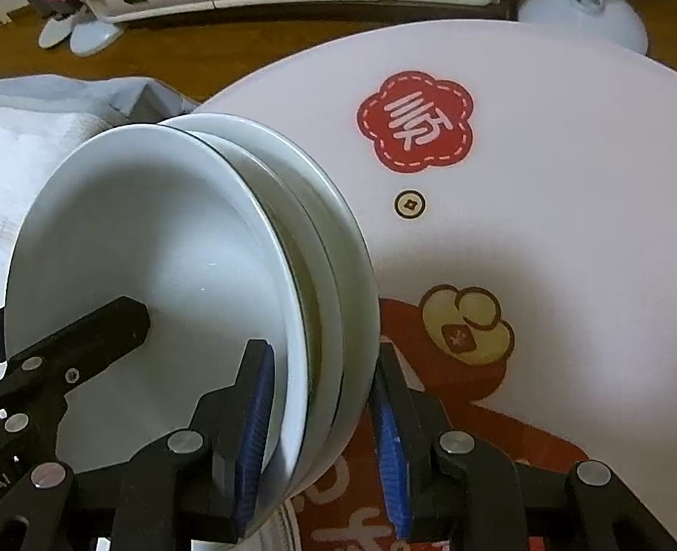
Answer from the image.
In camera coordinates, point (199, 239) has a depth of 15.8cm.
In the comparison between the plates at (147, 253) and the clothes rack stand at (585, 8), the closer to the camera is the plates.
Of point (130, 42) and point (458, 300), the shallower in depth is point (458, 300).
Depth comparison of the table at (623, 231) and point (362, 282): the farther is the table at (623, 231).
